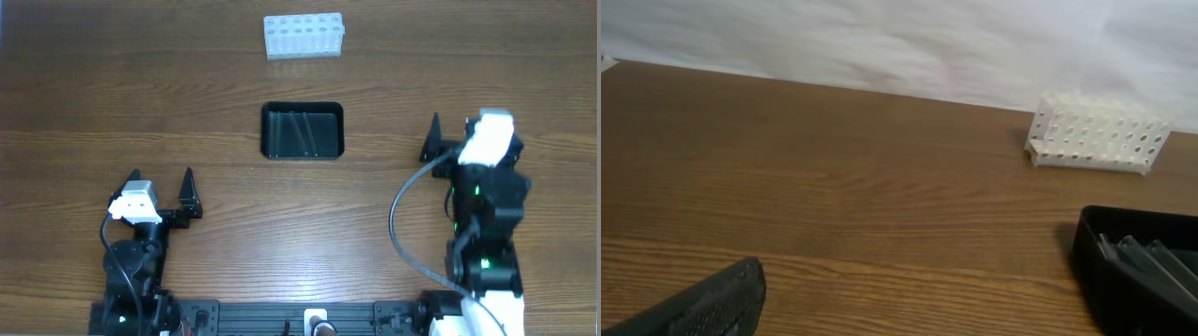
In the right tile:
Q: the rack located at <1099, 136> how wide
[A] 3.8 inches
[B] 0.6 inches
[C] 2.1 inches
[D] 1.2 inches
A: [A]
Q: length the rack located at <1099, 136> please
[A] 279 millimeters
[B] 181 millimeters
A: [B]
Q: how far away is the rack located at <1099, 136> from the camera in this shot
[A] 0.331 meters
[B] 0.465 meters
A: [B]
